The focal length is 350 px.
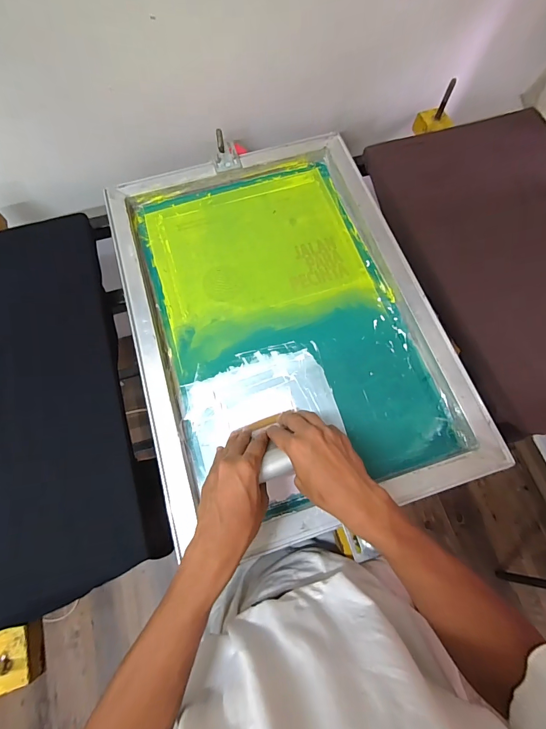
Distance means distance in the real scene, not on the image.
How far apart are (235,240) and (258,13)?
1.425ft

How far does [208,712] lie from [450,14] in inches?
44.23

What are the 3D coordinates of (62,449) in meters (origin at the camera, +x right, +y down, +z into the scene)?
(-0.339, 0.136, 0.554)

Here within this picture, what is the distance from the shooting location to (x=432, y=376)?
544 millimetres

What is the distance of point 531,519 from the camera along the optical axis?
1.300 metres

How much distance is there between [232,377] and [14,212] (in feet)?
2.121

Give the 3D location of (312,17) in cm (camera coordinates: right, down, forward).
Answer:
(7.5, -65.7, 65.0)

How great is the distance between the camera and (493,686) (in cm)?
30.9

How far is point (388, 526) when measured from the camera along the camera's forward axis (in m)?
0.335

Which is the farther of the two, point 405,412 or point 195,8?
point 195,8

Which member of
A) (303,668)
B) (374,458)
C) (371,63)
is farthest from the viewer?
(371,63)

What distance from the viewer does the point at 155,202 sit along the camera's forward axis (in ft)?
2.176

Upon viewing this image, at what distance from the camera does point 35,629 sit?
46.5 cm

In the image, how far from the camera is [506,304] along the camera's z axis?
550 millimetres

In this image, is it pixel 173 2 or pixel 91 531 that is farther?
pixel 173 2

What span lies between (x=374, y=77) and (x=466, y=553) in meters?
1.477

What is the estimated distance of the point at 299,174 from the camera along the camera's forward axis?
688mm

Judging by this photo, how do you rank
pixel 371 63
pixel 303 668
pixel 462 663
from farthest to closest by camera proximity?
pixel 371 63 → pixel 462 663 → pixel 303 668

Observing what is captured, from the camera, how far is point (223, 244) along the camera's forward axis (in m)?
0.621

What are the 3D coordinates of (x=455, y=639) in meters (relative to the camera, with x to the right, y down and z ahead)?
(0.166, 0.250, 0.321)

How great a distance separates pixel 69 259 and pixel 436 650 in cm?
76.1

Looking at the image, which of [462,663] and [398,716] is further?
[462,663]

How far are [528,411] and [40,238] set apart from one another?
33.16 inches
